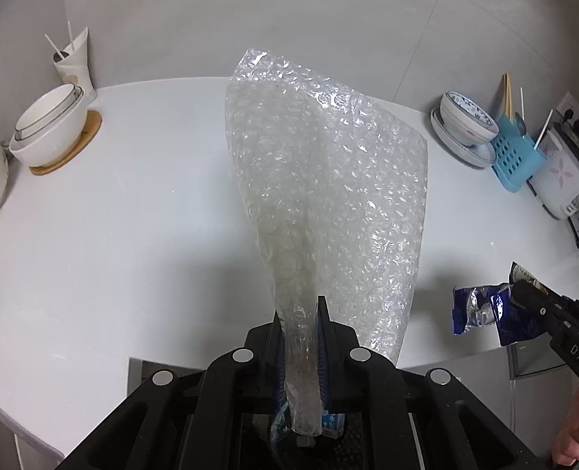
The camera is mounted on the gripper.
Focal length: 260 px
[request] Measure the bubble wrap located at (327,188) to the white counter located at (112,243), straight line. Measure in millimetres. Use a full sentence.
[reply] Taking depth into account, the bubble wrap located at (327,188) and the white counter located at (112,243) are 253 millimetres apart.
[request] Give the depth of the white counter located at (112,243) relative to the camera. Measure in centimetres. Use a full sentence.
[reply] The depth of the white counter located at (112,243) is 25.0 centimetres.
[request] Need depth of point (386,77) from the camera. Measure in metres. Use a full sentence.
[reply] The distance between the lens and point (386,77) is 0.463 metres.
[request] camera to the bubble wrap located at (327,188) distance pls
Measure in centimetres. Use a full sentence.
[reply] Measured from the camera, the bubble wrap located at (327,188) is 14.3 centimetres away.
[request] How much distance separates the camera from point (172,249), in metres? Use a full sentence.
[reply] The camera is separated from point (172,249) by 0.258 metres.
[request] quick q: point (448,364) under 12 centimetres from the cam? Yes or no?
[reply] no
